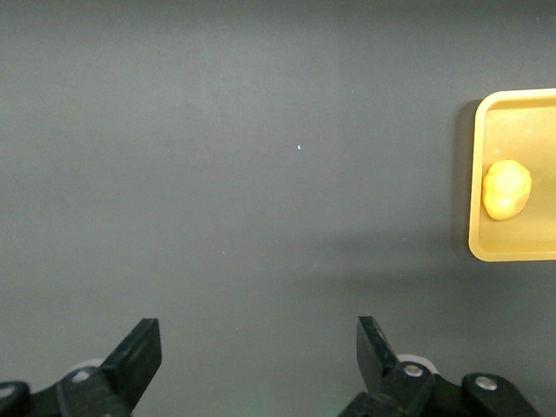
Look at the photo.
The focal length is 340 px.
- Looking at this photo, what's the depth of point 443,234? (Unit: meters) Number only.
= 0.563
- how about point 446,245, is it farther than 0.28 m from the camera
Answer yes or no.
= yes
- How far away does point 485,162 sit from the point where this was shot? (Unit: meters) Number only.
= 0.535
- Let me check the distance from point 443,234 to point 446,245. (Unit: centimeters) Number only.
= 1.9
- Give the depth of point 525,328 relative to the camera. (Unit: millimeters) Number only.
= 583
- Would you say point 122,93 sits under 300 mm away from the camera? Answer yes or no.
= no
